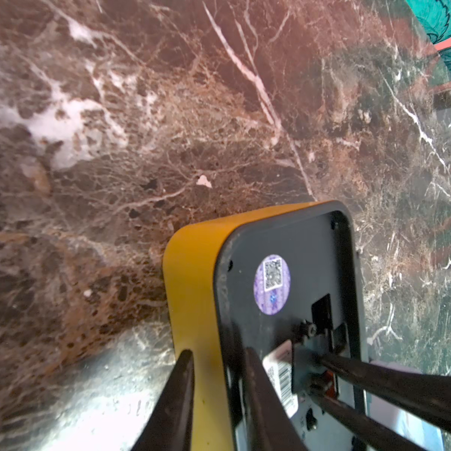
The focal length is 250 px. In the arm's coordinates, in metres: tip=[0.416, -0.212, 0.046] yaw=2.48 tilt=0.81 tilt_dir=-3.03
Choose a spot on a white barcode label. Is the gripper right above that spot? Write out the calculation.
White barcode label: at (278, 362)
Where the gripper would land: (215, 362)
Offset right in the image ≈ 0.029 m
Offset up in the image ≈ -0.006 m
Image right, in the arm's axes = (cos(yaw), sin(yaw)) = (cos(2.48), sin(2.48)) = (-0.789, 0.614)
Image up, in the arm's axes = (-sin(yaw), cos(yaw)) = (-0.614, -0.789)
Move = offset right × image right + offset up × image up = 0.029 × (-0.789, 0.614) + (-0.006) × (-0.614, -0.789) = (-0.019, 0.023) m
New position = tip + move = (0.416, -0.212) + (-0.019, 0.023) = (0.397, -0.189) m
Length of the move = √((-0.019)² + 0.023²) = 0.030 m
Lined up (within 0.02 m)? 0.030 ≥ 0.02, so no
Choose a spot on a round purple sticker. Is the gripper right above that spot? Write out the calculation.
Round purple sticker: at (273, 277)
Where the gripper would land: (215, 362)
Offset right in the image ≈ 0.026 m
Offset up in the image ≈ 0.027 m
Image right, in the arm's axes = (cos(yaw), sin(yaw)) = (cos(2.48), sin(2.48)) = (-0.789, 0.614)
Image up, in the arm's axes = (-sin(yaw), cos(yaw)) = (-0.614, -0.789)
Move = offset right × image right + offset up × image up = 0.026 × (-0.789, 0.614) + 0.027 × (-0.614, -0.789) = (-0.037, -0.005) m
New position = tip + move = (0.416, -0.212) + (-0.037, -0.005) = (0.379, -0.217) m
Length of the move = √((-0.037)² + (-0.005)²) = 0.037 m
Lined up (within 0.02 m)? 0.037 ≥ 0.02, so no
